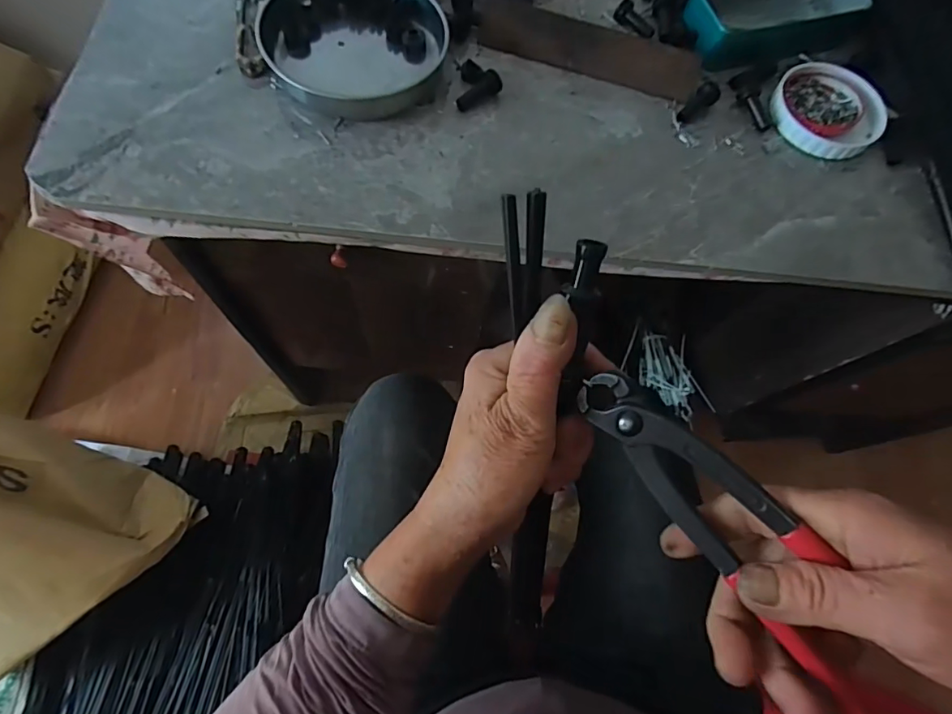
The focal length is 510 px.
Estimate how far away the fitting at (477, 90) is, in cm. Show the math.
Endpoints: (497, 72), (459, 110)
Real size ≈ 4.2 cm
Size in the image = √((497 − 459)² + (110 − 72)²) = 54 px
Distance from the camera = focal length × real size ÷ size in the image = 510 × 4.2 ÷ 54 = 39.7 cm
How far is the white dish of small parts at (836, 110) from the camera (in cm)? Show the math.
Endpoints: (770, 110), (887, 110)
Real size ≈ 9.8 cm
Size in the image = 887 − 770 = 117 px
Distance from the camera = focal length × real size ÷ size in the image = 510 × 9.8 ÷ 117 = 42.7 cm
